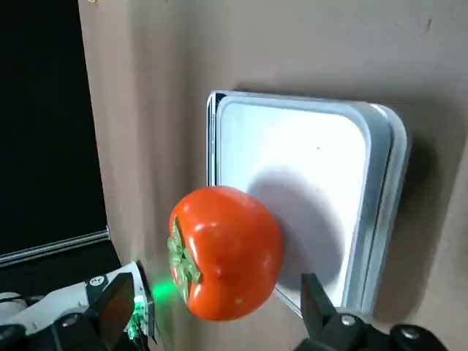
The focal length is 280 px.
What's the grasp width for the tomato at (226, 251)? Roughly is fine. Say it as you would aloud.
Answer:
Three inches.
